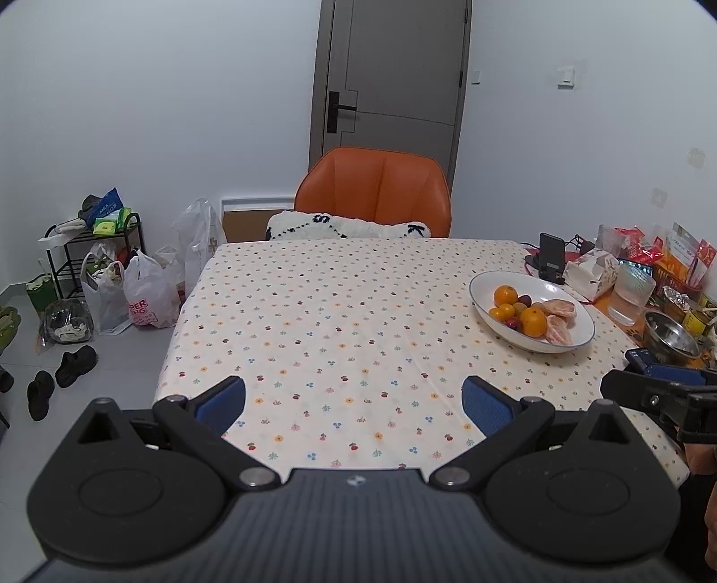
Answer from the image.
In this image, the depth of the orange chair at 374,192 is roughly 103 centimeters.
Between the surface at 453,207 and the orange chair at 374,192, the distance is 115 centimeters.
From the look of it, the counter at 313,314 is 45 centimeters from the camera.
A straight line from the counter at 313,314 to the surface at 375,138 would be 161 centimeters long.
Comparing how far the surface at 375,138 and the surface at 198,113 are from the camera, the nearer is the surface at 198,113.
From the surface at 257,377 to the surface at 563,232 it is 131 centimeters.
From where the picture was taken, the surface at 313,80 is about 151 centimeters away.
Seen from the camera, the surface at 201,259 lies at a depth of 158 centimeters.
